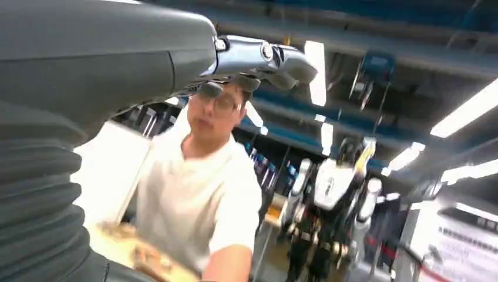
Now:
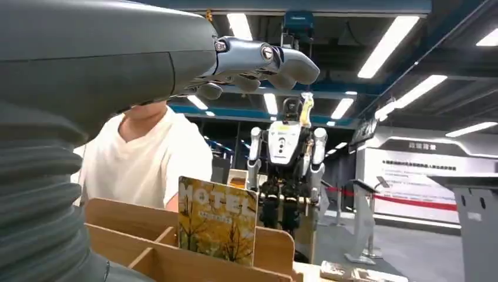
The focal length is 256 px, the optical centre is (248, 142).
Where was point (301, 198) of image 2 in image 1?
[336, 248]
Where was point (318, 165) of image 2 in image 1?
[364, 219]
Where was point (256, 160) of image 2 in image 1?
[299, 194]
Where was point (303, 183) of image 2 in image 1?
[343, 232]
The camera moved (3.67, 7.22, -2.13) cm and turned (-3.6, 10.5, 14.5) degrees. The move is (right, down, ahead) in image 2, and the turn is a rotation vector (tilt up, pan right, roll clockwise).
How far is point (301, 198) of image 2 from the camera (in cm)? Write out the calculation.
Match in image 1: (336, 248)
Lens distortion: small
Corrected for the turn = (336, 248) rotated by (3.6, -10.5, -14.5) degrees = (305, 207)
Parallax in y = 207 − 198 = 9 px, too small to triangulate
Estimated depth ≈ 218.9 cm
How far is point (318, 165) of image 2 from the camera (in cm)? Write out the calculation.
Match in image 1: (364, 219)
Lens distortion: small
Corrected for the turn = (364, 219) rotated by (3.6, -10.5, -14.5) degrees = (323, 174)
Parallax in y = 174 − 165 = 9 px, too small to triangulate
Estimated depth ≈ 199.9 cm
